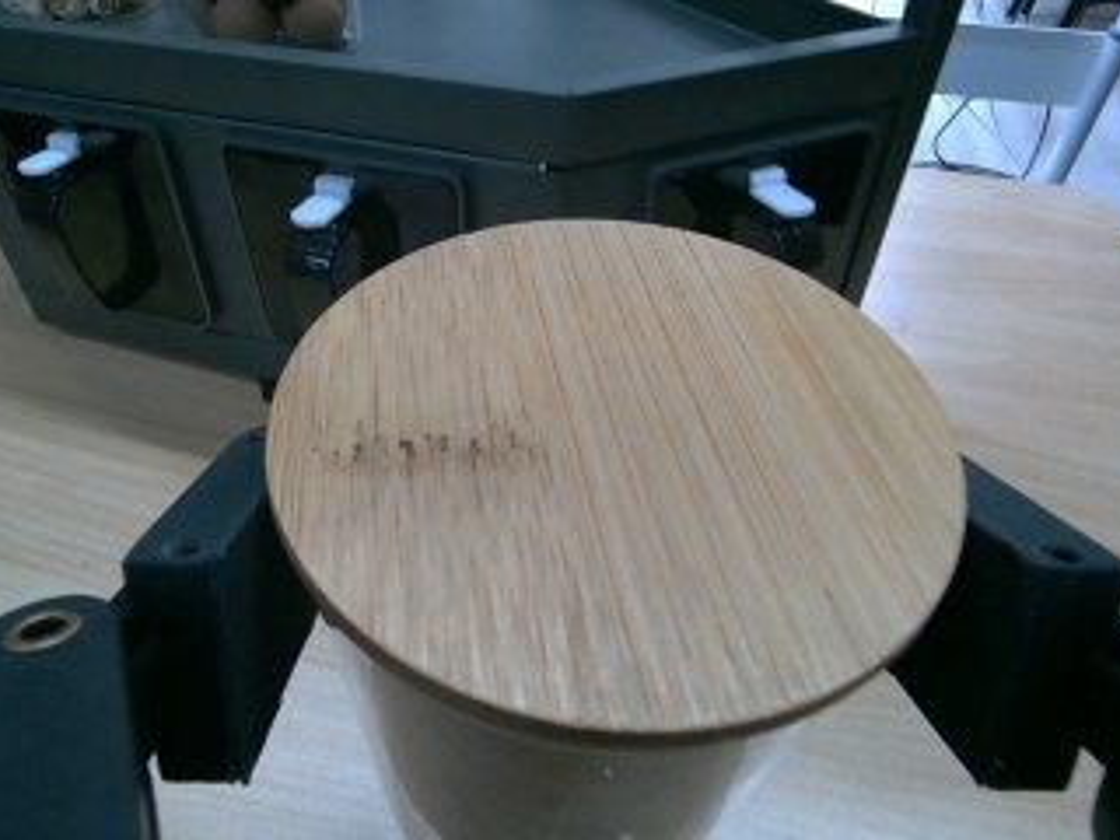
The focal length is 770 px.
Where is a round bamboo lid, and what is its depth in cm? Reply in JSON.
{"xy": [617, 474], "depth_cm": 7.1}
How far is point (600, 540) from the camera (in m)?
0.066
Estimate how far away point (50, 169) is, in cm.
24.1
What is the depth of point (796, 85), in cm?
21.4
